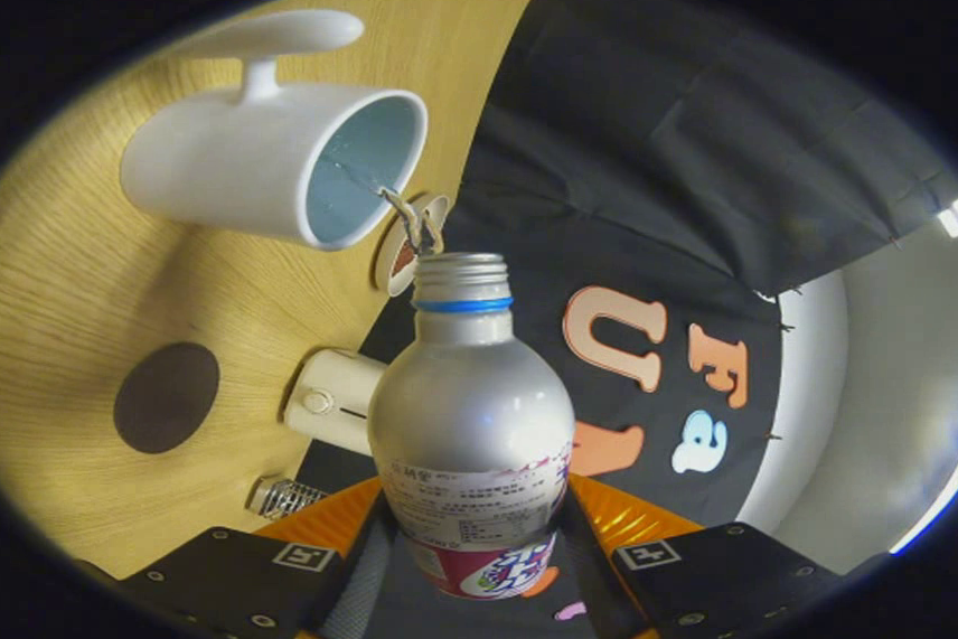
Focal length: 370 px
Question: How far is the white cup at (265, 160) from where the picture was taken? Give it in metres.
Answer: Roughly 0.070 metres from the viewpoint.

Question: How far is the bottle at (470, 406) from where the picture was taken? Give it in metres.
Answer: Roughly 0.093 metres from the viewpoint.

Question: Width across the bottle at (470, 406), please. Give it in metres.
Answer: My estimate is 0.061 metres.

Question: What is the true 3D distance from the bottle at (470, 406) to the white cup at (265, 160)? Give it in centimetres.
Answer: The distance is about 9.0 centimetres.

